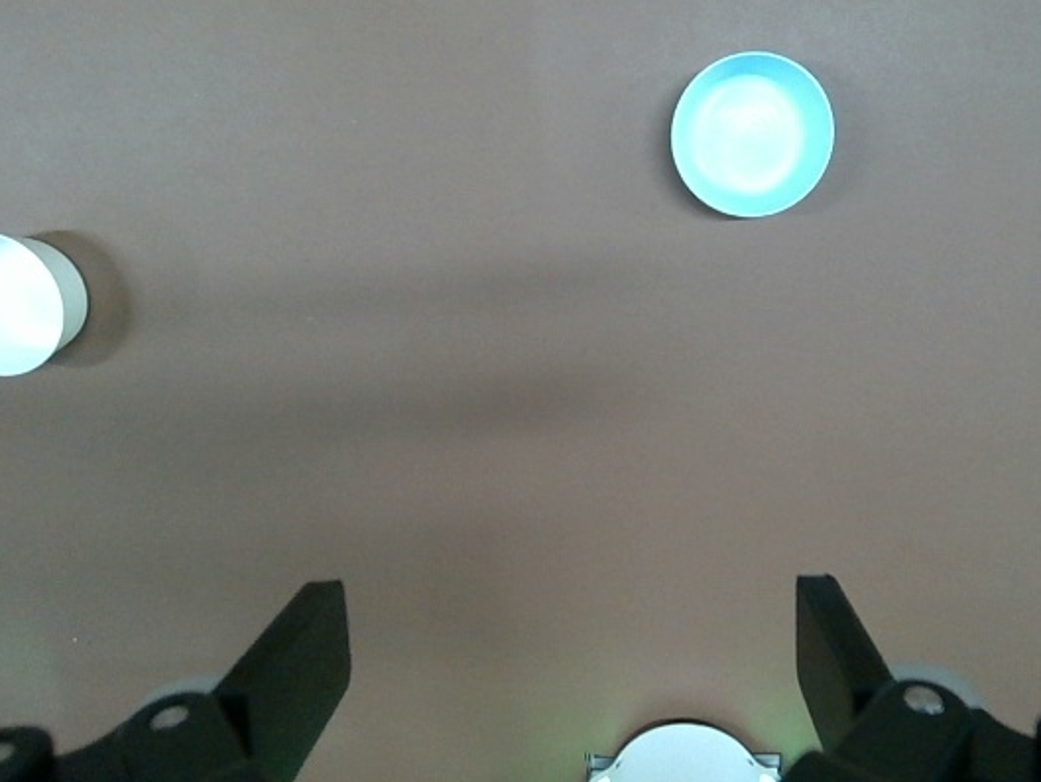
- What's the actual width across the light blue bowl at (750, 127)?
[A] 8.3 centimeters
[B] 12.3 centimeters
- [B] 12.3 centimeters
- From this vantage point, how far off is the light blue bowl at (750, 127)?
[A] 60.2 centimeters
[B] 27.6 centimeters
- [A] 60.2 centimeters
